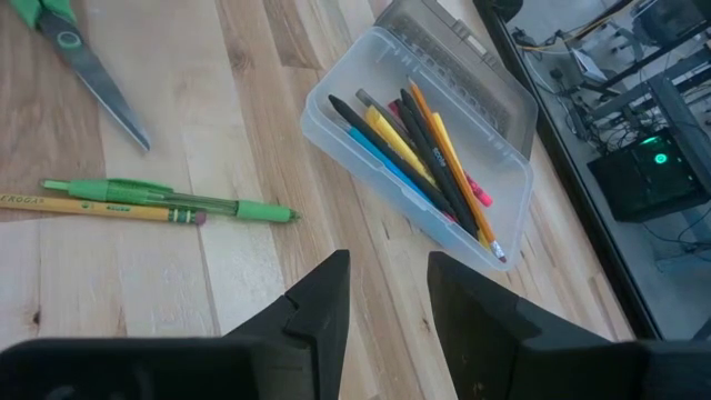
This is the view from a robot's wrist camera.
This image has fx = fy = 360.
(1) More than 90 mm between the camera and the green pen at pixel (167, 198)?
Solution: Yes
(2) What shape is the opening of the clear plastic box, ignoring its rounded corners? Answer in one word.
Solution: Rectangle
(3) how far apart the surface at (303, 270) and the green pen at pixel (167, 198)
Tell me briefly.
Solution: Around 95 mm, point to point.
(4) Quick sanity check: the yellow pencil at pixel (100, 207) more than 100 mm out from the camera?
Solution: Yes
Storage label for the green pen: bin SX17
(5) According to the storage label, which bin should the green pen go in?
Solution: Bin SX17
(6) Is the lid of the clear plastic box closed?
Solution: No, the lid of the box is open.
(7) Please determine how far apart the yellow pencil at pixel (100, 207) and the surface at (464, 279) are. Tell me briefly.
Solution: Estimated: 196 mm.
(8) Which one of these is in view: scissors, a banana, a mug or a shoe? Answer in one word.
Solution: Scissors
